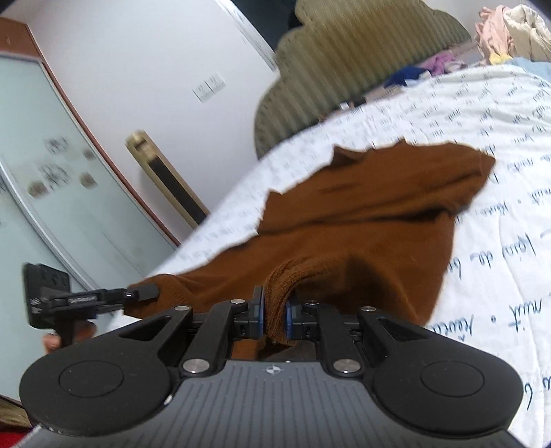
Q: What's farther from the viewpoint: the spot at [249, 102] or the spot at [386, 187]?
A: The spot at [249, 102].
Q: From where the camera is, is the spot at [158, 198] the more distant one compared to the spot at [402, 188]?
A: Yes.
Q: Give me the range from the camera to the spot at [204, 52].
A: 1187 mm.
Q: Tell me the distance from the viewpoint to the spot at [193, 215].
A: 1303 mm.
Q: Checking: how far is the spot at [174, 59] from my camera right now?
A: 1166 mm.
